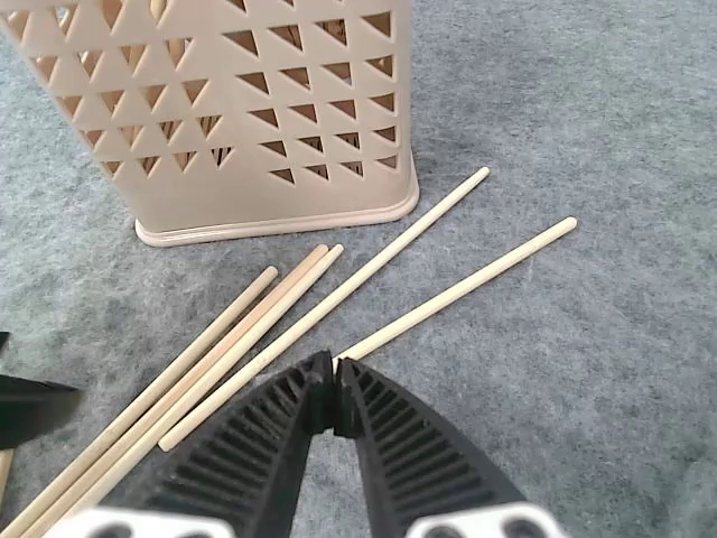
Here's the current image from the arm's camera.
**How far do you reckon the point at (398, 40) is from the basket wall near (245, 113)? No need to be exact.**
Approx. 65 mm

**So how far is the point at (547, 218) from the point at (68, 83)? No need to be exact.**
Approx. 203 mm

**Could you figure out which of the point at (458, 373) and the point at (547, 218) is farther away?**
The point at (547, 218)

